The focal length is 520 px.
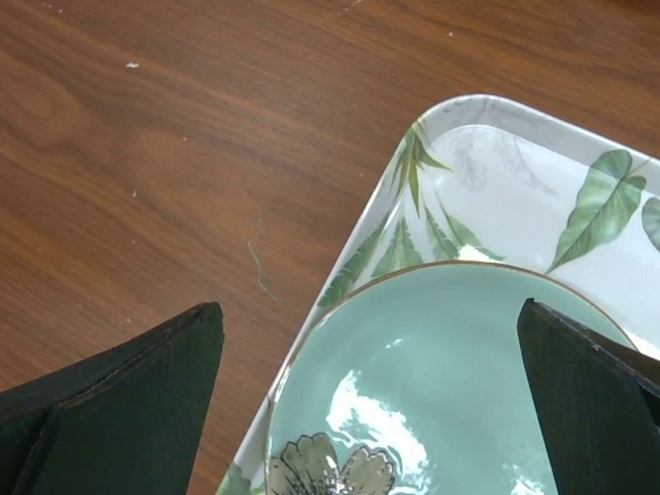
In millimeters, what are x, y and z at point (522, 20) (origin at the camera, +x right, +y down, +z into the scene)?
(114, -135, 298)

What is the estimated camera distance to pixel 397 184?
0.289 metres

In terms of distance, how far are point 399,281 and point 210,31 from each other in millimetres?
211

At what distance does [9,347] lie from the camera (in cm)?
33.9

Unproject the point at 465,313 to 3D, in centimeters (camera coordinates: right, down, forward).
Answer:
(6.9, 3.4, 26.0)

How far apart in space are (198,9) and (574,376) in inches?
13.20

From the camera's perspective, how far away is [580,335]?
0.350 ft

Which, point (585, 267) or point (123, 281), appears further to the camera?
point (123, 281)

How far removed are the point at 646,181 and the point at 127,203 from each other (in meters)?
0.303

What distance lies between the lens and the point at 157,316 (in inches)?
12.58

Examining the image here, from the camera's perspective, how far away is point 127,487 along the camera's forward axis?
0.096 meters

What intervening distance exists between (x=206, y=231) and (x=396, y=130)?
12.9 centimetres

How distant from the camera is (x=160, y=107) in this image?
343 millimetres

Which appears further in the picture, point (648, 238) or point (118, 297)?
point (118, 297)

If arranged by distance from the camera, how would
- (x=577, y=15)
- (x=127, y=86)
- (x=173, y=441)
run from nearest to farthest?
(x=173, y=441) < (x=577, y=15) < (x=127, y=86)

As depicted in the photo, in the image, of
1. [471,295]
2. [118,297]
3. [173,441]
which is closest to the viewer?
[173,441]

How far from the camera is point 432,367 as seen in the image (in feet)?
0.869

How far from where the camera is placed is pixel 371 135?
1.008 feet

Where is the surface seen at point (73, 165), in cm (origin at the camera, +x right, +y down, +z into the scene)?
(-16.6, -5.3, 35.0)

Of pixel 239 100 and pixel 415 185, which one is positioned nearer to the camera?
pixel 415 185

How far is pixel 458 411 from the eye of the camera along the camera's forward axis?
0.260 m

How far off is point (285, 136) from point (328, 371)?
0.143 meters

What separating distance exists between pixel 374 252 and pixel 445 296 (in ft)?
0.164
